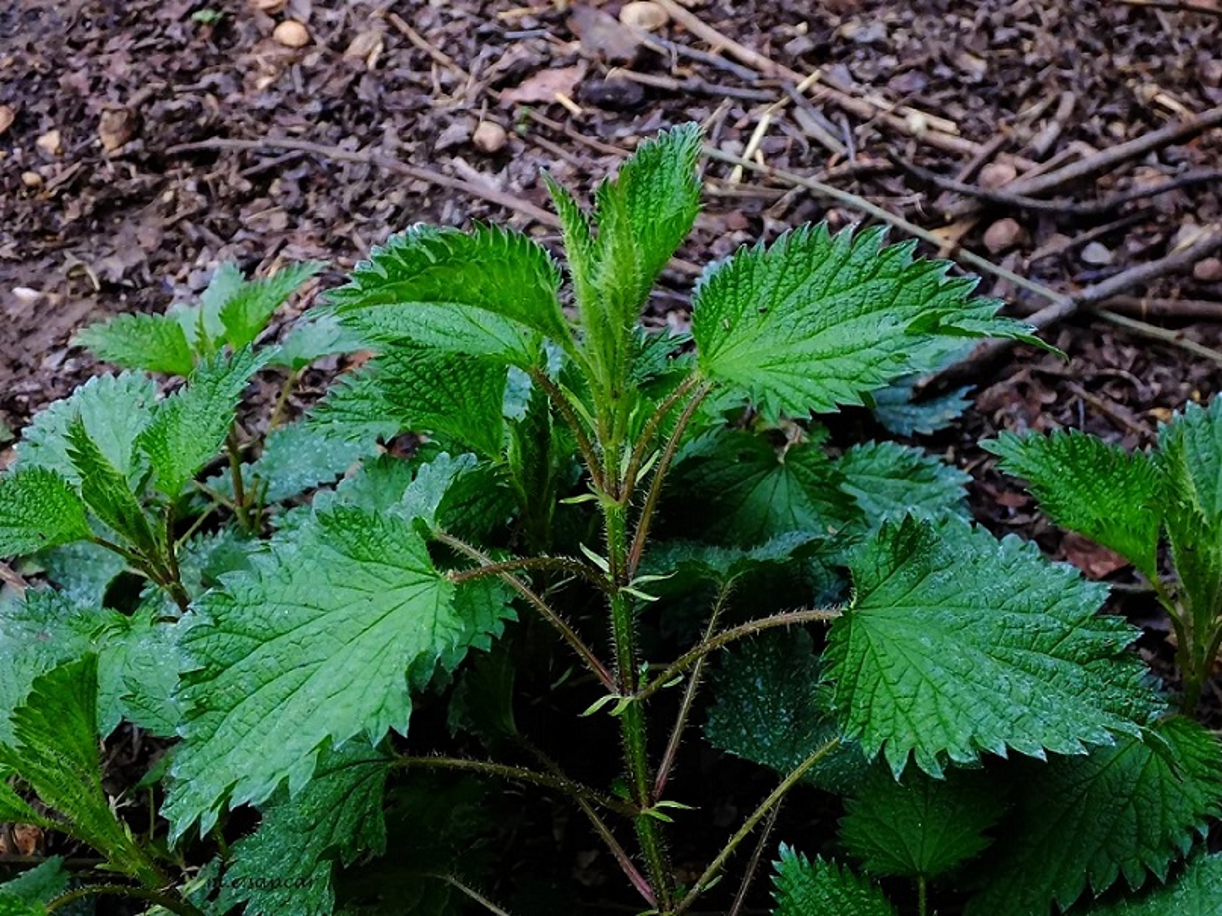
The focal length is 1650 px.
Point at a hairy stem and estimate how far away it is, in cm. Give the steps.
Position in the image: (523, 777)
Edges: (399, 756), (635, 807)
Size in pixels = sqrt((635 - 399)**2 + (807 - 756)**2) = 241 px
Physical size ~ 6.1 cm
Distance from the camera = focal length * physical size / size in pixels = 1650 * 6.1 / 241 = 41.8 cm
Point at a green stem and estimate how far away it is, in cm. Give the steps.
Position in the image: (626, 688)
Edges: (617, 451), (662, 906)
Size in pixels = sqrt((662 - 617)**2 + (906 - 451)**2) = 457 px
Physical size ~ 11.4 cm
Distance from the camera = focal length * physical size / size in pixels = 1650 * 11.4 / 457 = 41.2 cm
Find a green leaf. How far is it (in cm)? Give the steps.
Position in the image: (308, 656)
Edges: (165, 813), (423, 541)
Size in pixels = sqrt((423 - 165)**2 + (813 - 541)**2) = 375 px
Physical size ~ 8.4 cm
Distance from the camera = focal length * physical size / size in pixels = 1650 * 8.4 / 375 = 37.0 cm
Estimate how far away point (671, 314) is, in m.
0.606
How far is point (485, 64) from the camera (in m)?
0.709
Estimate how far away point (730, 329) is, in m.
0.389
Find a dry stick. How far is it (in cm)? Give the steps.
Position in the image: (879, 214)
Edges: (706, 147), (1045, 289)
Size in pixels = sqrt((1045 - 706)**2 + (289 - 147)**2) = 368 px
Physical size ~ 14.3 cm
Distance from the camera = focal length * physical size / size in pixels = 1650 * 14.3 / 368 = 64.1 cm
